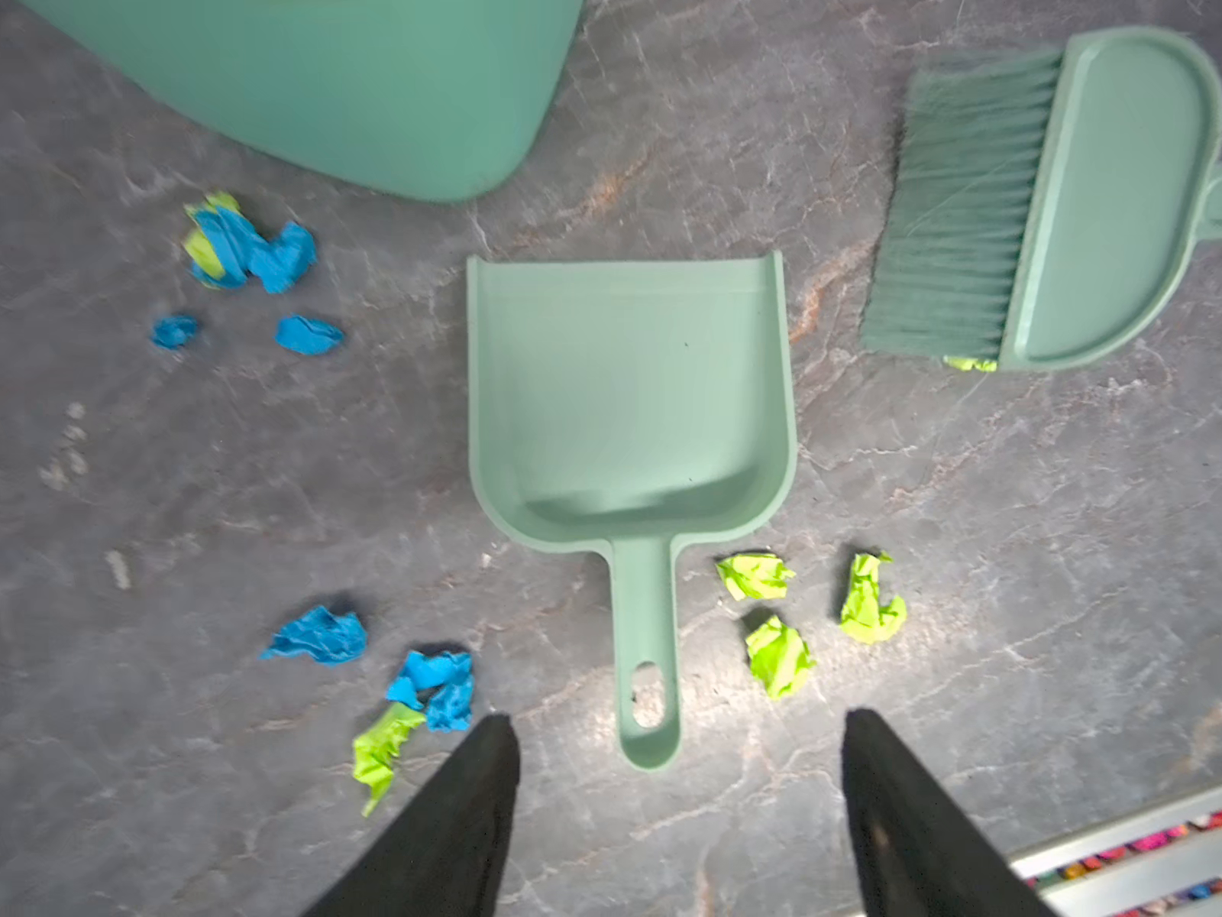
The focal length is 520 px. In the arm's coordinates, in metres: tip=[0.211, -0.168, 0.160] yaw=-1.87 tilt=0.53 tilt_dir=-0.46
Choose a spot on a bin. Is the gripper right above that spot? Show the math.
Bin: pixel (325, 78)
Where the gripper would land: (634, 593)
Error right in the image ≈ -0.094 m
Error up in the image ≈ 0.158 m
Image right, in the arm's axes = (cos(yaw), sin(yaw)) = (cos(-1.87), sin(-1.87)) = (-0.295, -0.956)
Image up, in the arm's axes = (-sin(yaw), cos(yaw)) = (0.956, -0.295)
Move = error right * image right + error up * image up = -0.094 * (-0.295, -0.956) + 0.158 * (0.956, -0.295) = (0.179, 0.043) m
Goal = tip + move = (0.211, -0.168) + (0.179, 0.043) = (0.390, -0.125) m
Length of the move = sqrt(0.179^2 + 0.043^2) = 0.184 m
Lined up (within 0.02 m)? 0.184 >= 0.02, so no
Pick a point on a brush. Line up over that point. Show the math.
Brush: pixel (1108, 200)
Where the gripper would land: (634, 593)
Error right in the image ≈ 0.181 m
Error up in the image ≈ 0.146 m
Image right, in the arm's axes = (cos(yaw), sin(yaw)) = (cos(-1.87), sin(-1.87)) = (-0.295, -0.956)
Image up, in the arm's axes = (-sin(yaw), cos(yaw)) = (0.956, -0.295)
Move = error right * image right + error up * image up = 0.181 * (-0.295, -0.956) + 0.146 * (0.956, -0.295) = (0.086, -0.216) m
Goal = tip + move = (0.211, -0.168) + (0.086, -0.216) = (0.297, -0.384) m
Length of the move = sqrt(0.086^2 + (-0.216)^2) = 0.232 m
Lined up already (within 0.02 m)? 0.232 >= 0.02, so no
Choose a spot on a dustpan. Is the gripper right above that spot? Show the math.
Dustpan: pixel (631, 399)
Where the gripper would land: (634, 593)
Error right in the image ≈ -0.001 m
Error up in the image ≈ 0.084 m
Image right, in the arm's axes = (cos(yaw), sin(yaw)) = (cos(-1.87), sin(-1.87)) = (-0.295, -0.956)
Image up, in the arm's axes = (-sin(yaw), cos(yaw)) = (0.956, -0.295)
Move = error right * image right + error up * image up = -0.001 * (-0.295, -0.956) + 0.084 * (0.956, -0.295) = (0.081, -0.024) m
Goal = tip + move = (0.211, -0.168) + (0.081, -0.024) = (0.292, -0.192) m
Length of the move = sqrt(0.081^2 + (-0.024)^2) = 0.084 m
Lined up (within 0.02 m)? 0.084 >= 0.02, so no
